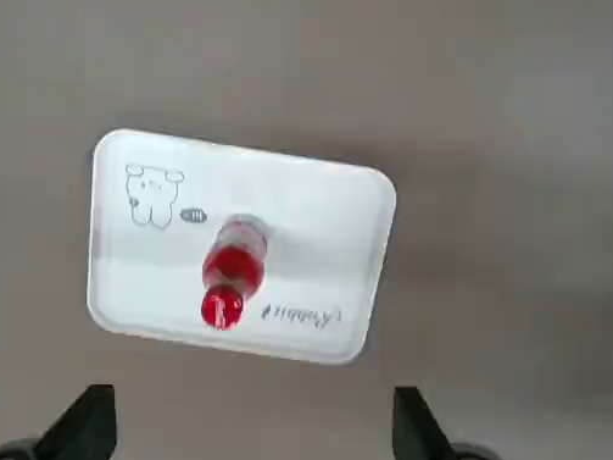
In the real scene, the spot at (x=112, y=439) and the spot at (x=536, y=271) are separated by 49 cm, point to point.
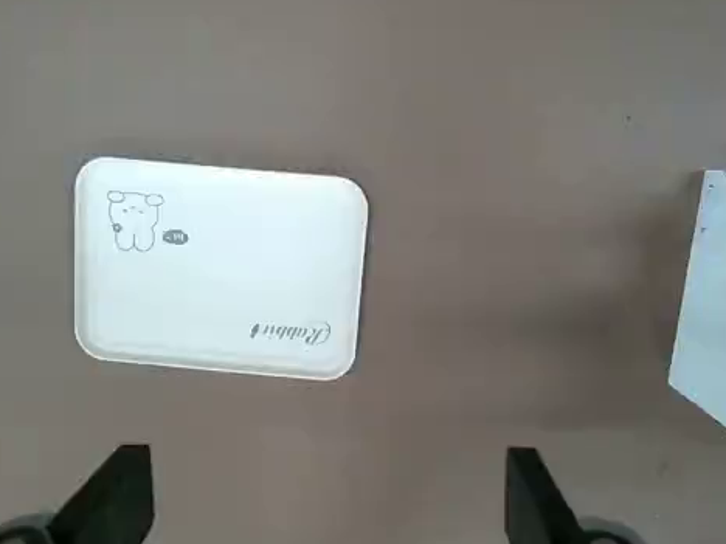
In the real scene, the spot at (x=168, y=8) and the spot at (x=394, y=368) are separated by 45 cm, point to point.
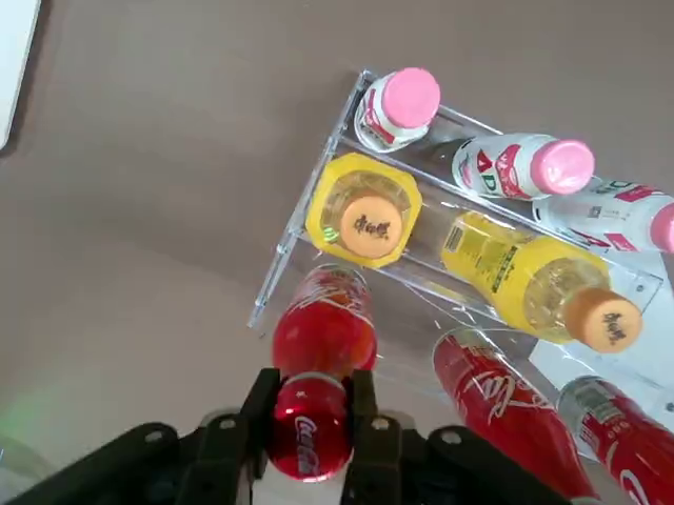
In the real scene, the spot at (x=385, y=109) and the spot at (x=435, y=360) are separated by 20 cm, point to point.
